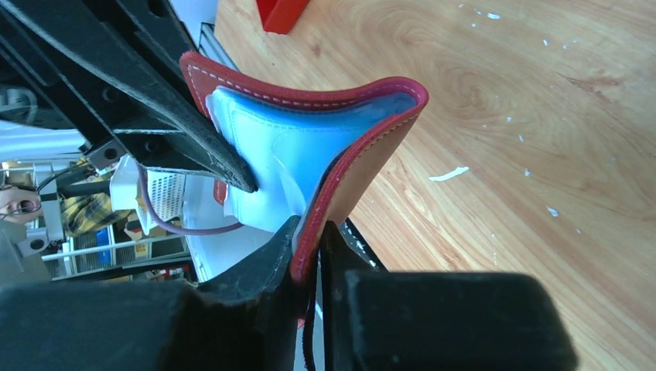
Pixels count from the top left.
**Which way to the red block from the tool tip, left or right?**
To grasp the red block, the jaws have to slide left.

**Which way must you shift to be aligned with the thin red leather at x=208, y=75: left or right?**
Measured against the claw, the thin red leather at x=208, y=75 lies left.

**gripper pushed 14 centimeters where it points... still short of the red block? (Y/N)**
Y

